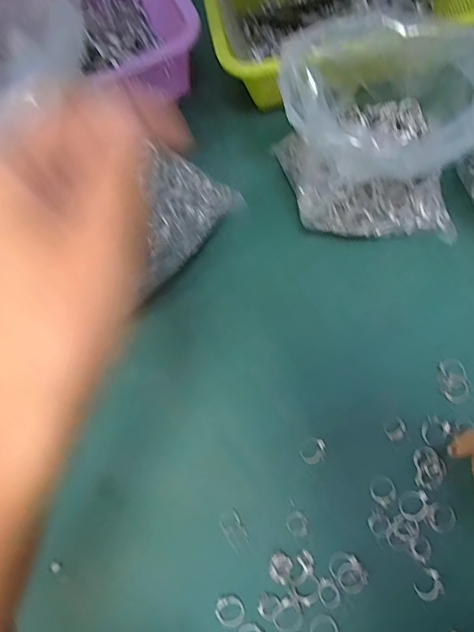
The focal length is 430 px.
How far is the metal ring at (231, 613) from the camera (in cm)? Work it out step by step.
Edge pixels: (230, 594), (230, 628)
Real size ≈ 2.8 cm
Size in pixels = 628 − 594 = 34 px
Distance from the camera = focal length × real size / size in pixels = 430 × 2.8 / 34 = 35.4 cm
